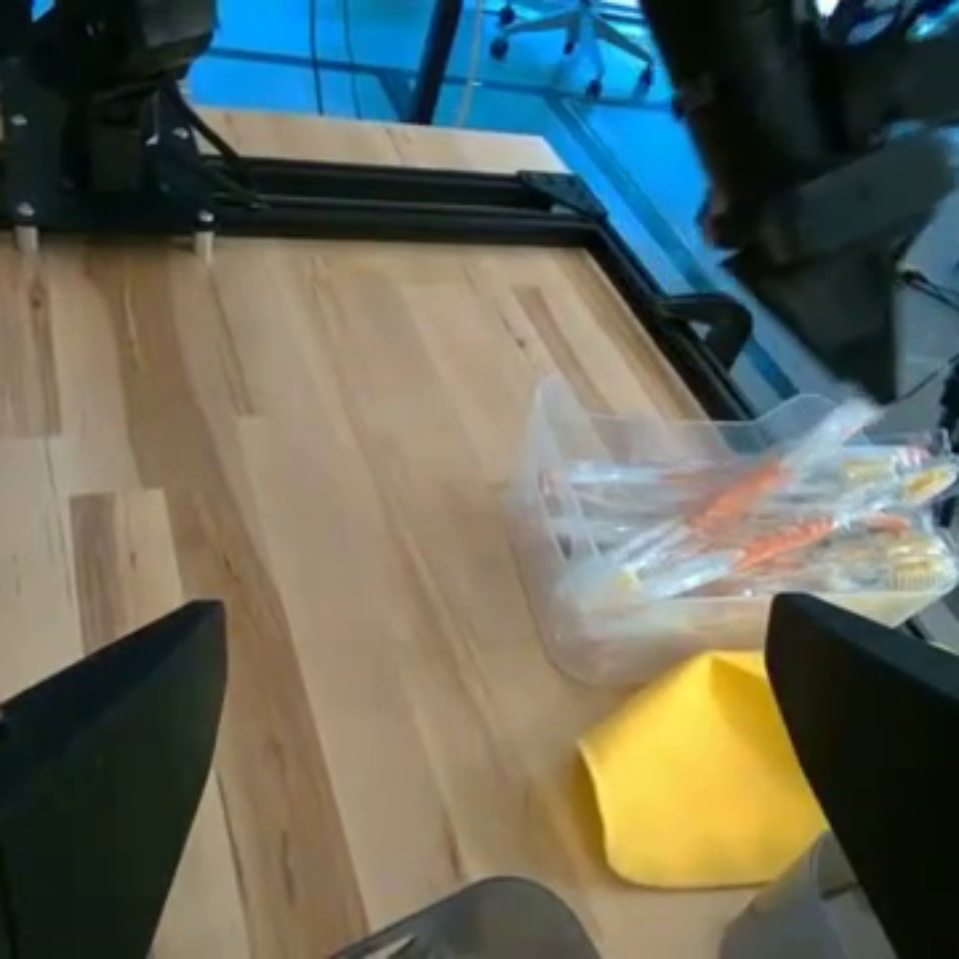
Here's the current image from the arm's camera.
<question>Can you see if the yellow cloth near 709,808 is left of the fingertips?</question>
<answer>no</answer>
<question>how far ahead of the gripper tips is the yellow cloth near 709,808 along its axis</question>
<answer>203 mm</answer>
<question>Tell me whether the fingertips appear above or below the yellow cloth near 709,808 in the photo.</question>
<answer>above</answer>
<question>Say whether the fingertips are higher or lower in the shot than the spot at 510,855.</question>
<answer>higher</answer>
